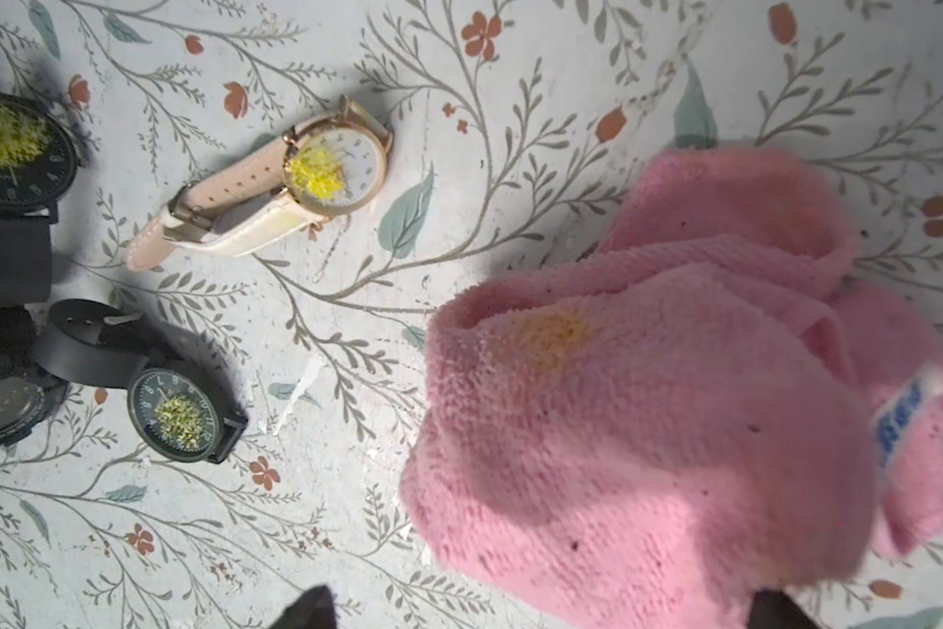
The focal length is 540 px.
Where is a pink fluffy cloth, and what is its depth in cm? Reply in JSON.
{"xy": [695, 424], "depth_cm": 10.1}
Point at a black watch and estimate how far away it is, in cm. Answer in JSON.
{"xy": [99, 347], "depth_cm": 20.6}
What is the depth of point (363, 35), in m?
0.178
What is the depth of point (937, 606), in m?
0.160
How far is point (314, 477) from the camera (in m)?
0.219
